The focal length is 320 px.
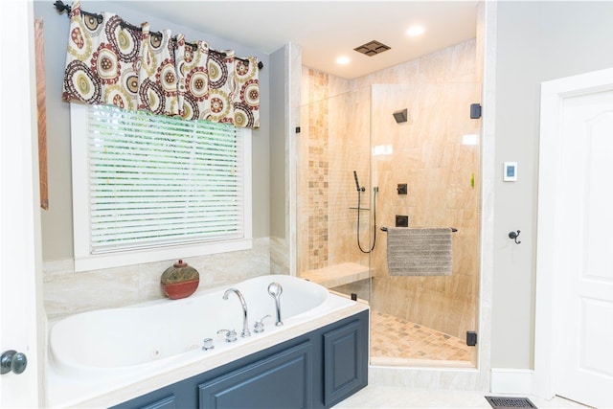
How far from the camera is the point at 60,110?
205 centimetres

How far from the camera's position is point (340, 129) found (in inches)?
124

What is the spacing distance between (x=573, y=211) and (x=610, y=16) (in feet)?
3.89

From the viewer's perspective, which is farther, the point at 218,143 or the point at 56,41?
the point at 218,143

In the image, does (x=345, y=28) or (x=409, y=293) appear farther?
(x=409, y=293)

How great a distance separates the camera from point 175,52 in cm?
244

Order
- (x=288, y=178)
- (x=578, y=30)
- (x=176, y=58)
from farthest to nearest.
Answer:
(x=288, y=178)
(x=176, y=58)
(x=578, y=30)

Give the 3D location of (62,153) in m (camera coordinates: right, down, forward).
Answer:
(-1.60, -0.33, 2.06)

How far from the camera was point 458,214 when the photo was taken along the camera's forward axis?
250 cm

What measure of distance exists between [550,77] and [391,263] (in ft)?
5.47

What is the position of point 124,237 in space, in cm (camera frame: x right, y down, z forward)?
(-133, 24, 232)

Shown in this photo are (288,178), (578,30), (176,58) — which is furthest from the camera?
(288,178)

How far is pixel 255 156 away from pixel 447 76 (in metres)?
1.98

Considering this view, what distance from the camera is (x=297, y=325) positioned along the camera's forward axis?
77.1 inches

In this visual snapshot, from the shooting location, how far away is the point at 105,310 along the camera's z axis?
2074mm

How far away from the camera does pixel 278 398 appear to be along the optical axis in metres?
1.79

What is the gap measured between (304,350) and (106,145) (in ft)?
6.33

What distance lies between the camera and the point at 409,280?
119 inches

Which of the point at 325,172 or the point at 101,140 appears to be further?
the point at 325,172

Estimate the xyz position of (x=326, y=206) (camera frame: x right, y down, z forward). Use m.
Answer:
(0.20, 0.02, 3.22)

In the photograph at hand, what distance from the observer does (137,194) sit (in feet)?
7.69

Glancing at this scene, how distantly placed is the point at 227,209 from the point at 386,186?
145 cm

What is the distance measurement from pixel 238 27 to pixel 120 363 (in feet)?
8.46
